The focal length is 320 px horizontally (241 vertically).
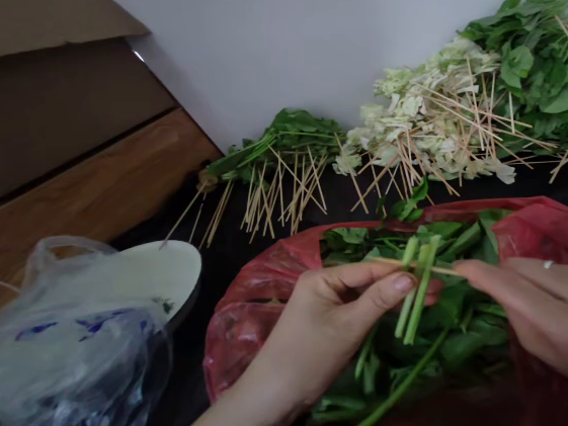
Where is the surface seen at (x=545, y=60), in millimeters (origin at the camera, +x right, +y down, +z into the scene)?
(364, -282, 324)

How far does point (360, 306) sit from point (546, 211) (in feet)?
0.608

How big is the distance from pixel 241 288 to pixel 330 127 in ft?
1.335

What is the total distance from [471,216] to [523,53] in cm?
30.4

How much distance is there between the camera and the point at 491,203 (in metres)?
0.287

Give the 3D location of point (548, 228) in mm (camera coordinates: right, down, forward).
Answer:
(219, 24, 227)

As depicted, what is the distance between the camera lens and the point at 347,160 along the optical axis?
58.3 cm

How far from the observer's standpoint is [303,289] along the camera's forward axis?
0.753 ft

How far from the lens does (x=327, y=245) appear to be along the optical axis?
345 mm

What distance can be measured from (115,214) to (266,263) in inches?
14.95

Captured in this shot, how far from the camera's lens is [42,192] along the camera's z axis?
552 mm

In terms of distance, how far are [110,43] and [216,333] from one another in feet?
2.176

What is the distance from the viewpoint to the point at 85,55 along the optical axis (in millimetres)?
572

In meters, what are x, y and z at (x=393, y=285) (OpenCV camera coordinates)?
(0.068, 0.061, 0.204)

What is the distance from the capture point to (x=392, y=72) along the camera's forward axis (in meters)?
0.455

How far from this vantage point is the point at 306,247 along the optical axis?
326mm

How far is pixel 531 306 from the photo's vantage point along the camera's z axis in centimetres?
15.6
